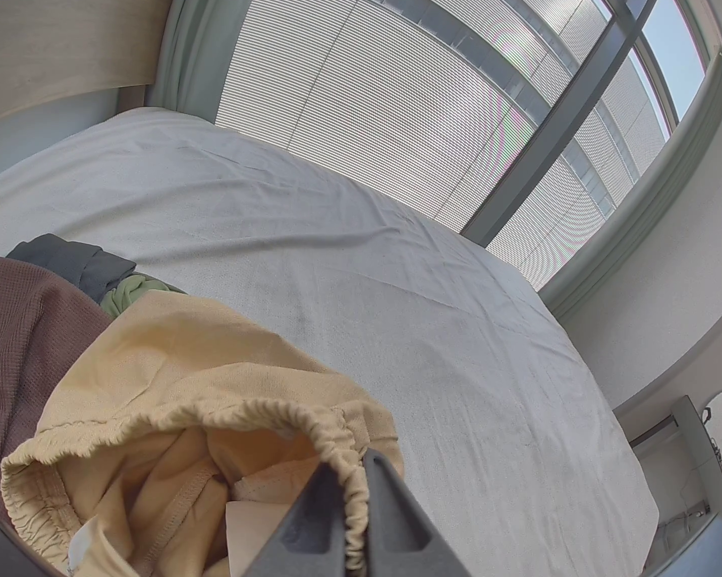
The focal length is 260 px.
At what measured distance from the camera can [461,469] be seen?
0.26 meters

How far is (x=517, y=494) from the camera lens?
0.27m

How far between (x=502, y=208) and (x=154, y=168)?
4.621 ft

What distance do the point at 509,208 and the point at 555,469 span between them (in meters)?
1.21

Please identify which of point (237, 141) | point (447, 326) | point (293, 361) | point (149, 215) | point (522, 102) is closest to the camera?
point (293, 361)

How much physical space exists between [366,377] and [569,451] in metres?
0.49

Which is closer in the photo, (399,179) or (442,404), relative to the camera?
(442,404)

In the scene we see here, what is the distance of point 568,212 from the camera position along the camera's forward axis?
130.0 cm

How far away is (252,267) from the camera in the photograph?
1.120ft

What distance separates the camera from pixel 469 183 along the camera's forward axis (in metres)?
1.25

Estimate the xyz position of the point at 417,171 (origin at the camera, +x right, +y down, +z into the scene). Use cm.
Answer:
(26.5, -55.2, 116.8)

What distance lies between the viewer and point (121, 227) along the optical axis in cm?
26.8

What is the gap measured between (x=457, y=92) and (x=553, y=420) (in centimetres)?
123.6

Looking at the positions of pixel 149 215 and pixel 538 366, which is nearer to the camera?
pixel 149 215

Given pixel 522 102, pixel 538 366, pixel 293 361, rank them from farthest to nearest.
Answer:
1. pixel 522 102
2. pixel 538 366
3. pixel 293 361

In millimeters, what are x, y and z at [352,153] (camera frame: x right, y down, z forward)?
(-31, -582, 1068)

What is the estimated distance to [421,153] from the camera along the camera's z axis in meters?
1.12

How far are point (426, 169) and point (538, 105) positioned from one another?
688 mm

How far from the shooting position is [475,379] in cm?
41.0

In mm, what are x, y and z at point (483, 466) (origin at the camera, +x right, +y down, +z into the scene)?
(167, 233, 280)

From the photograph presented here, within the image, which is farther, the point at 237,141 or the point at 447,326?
the point at 237,141

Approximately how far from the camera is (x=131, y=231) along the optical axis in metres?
0.27

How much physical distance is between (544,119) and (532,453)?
4.882ft
